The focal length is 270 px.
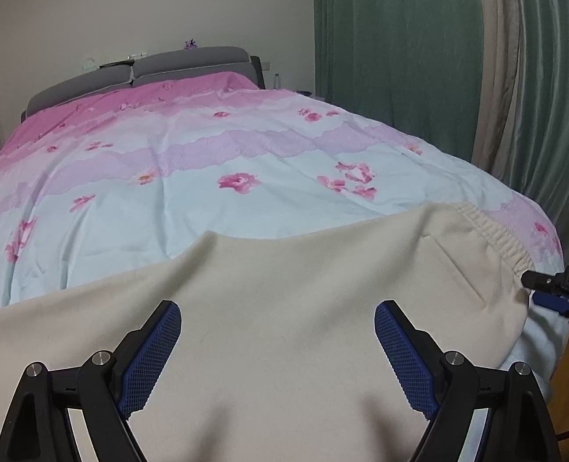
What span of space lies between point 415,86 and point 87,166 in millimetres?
1622

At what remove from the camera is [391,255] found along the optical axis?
258 mm

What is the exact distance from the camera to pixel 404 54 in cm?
124.3

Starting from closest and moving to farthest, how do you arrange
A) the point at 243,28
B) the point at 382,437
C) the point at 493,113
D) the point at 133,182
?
the point at 382,437
the point at 133,182
the point at 493,113
the point at 243,28

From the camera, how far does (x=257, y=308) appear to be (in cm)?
21.3

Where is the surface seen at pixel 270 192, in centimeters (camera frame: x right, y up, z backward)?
(-2.0, 5.2, -36.6)

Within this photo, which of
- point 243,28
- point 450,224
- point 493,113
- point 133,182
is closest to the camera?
point 450,224

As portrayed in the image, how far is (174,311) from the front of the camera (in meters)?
0.10

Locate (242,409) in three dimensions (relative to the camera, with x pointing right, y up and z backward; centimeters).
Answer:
(-2.6, -11.5, -14.5)

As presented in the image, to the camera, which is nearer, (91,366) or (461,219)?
(91,366)

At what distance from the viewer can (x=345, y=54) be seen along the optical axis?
65.33 inches

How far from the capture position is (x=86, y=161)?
44.1cm

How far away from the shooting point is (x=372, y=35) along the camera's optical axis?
137.8cm

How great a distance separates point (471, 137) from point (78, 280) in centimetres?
154.9

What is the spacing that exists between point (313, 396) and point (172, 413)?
0.10m

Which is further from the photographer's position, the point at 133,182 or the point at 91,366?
the point at 133,182

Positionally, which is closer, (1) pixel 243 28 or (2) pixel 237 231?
(2) pixel 237 231

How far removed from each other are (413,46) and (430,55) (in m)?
0.13

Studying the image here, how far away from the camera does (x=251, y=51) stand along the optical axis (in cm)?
187.7

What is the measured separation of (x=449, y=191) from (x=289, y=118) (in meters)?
0.45

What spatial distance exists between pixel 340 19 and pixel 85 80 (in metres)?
1.92

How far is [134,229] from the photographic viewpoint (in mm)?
289

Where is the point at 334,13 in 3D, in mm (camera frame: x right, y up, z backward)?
(404, 1689, -1561)
